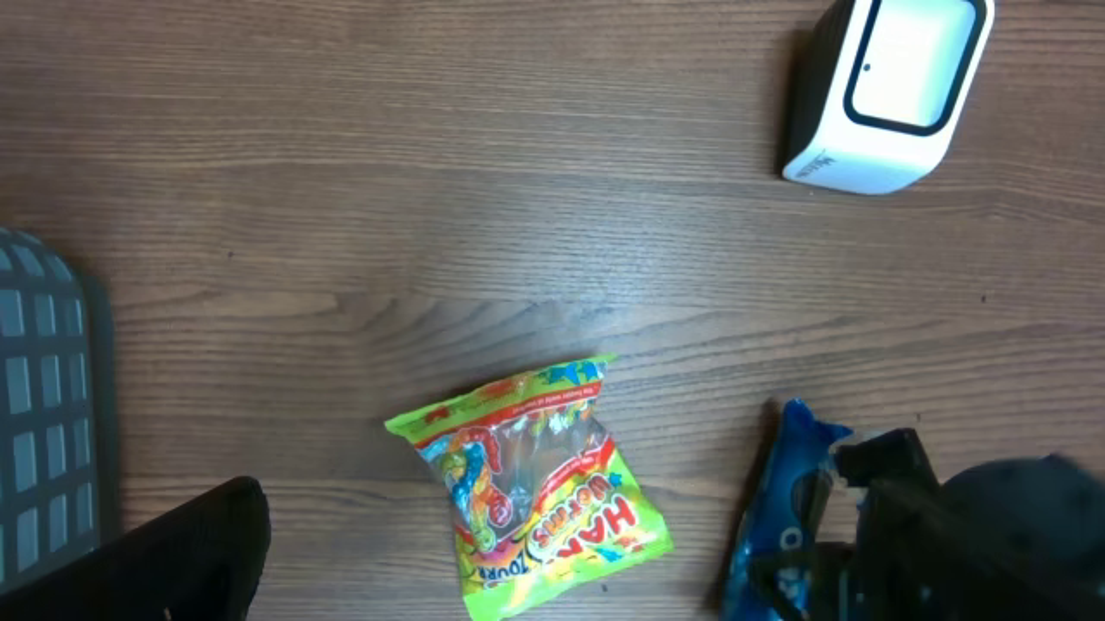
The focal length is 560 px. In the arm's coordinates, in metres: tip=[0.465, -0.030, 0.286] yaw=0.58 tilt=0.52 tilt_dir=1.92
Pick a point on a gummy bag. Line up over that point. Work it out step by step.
Gummy bag: at (558, 525)
Going straight down, the gripper lands at: (501, 387)
Gap right in the picture ~ 0.038 m
Gap up in the picture ~ -0.087 m
Picture right, in the arm's axes = (cos(yaw), sin(yaw)) = (cos(0.58), sin(0.58)) = (0.836, 0.548)
Picture up, in the arm's axes = (-sin(yaw), cos(yaw)) = (-0.548, 0.836)
Move = gap right * picture right + gap up * picture up = 0.038 * (0.836, 0.548) + (-0.087) * (-0.548, 0.836) = (0.079, -0.052) m
New position = tip + move = (0.465, -0.030) + (0.079, -0.052) = (0.544, -0.082) m
Distance to move = sqrt(0.079**2 + (-0.052)**2) = 0.095 m
Lined up before the move (within 0.02 m)? 0.095 >= 0.02, so no
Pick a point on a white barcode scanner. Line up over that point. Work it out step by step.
White barcode scanner: at (891, 54)
Going straight down, the gripper lands at: (501, 387)
Gap right in the picture ~ 0.234 m
Gap up in the picture ~ 0.205 m
Picture right, in the arm's axes = (cos(yaw), sin(yaw)) = (cos(0.58), sin(0.58)) = (0.836, 0.548)
Picture up, in the arm's axes = (-sin(yaw), cos(yaw)) = (-0.548, 0.836)
Move = gap right * picture right + gap up * picture up = 0.234 * (0.836, 0.548) + 0.205 * (-0.548, 0.836) = (0.083, 0.300) m
New position = tip + move = (0.465, -0.030) + (0.083, 0.300) = (0.548, 0.270) m
Distance to move = sqrt(0.083**2 + 0.300**2) = 0.311 m
Lined up before the move (within 0.02 m)? 0.311 >= 0.02, so no
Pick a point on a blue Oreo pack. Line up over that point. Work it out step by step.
Blue Oreo pack: at (781, 518)
Going straight down, the gripper lands at: (501, 387)
Gap right in the picture ~ 0.187 m
Gap up in the picture ~ -0.088 m
Picture right, in the arm's axes = (cos(yaw), sin(yaw)) = (cos(0.58), sin(0.58)) = (0.836, 0.548)
Picture up, in the arm's axes = (-sin(yaw), cos(yaw)) = (-0.548, 0.836)
Move = gap right * picture right + gap up * picture up = 0.187 * (0.836, 0.548) + (-0.088) * (-0.548, 0.836) = (0.205, 0.029) m
New position = tip + move = (0.465, -0.030) + (0.205, 0.029) = (0.670, -0.001) m
Distance to move = sqrt(0.205**2 + 0.029**2) = 0.207 m
Lined up before the move (within 0.02 m)? 0.207 >= 0.02, so no
